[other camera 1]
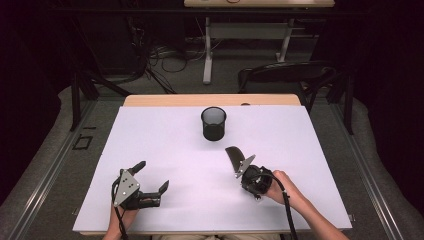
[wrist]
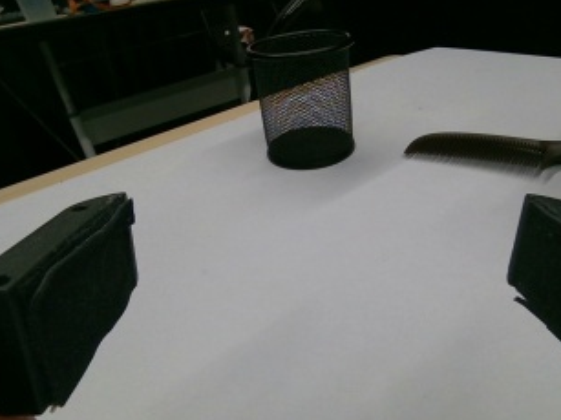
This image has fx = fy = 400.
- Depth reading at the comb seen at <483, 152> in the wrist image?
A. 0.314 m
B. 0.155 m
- A.
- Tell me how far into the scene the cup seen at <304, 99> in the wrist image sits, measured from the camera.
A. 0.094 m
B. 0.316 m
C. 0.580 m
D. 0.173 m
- B.
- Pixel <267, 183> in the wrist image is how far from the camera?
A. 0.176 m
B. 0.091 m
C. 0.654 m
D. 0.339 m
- D.
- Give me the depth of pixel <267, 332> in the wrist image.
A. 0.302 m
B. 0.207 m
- B.
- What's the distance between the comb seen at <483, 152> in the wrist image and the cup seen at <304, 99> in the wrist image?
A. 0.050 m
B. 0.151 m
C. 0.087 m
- B.
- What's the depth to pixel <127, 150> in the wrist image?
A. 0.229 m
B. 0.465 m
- B.
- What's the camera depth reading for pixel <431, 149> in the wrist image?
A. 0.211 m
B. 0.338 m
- B.
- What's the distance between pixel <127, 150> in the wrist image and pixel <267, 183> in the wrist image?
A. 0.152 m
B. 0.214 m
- B.
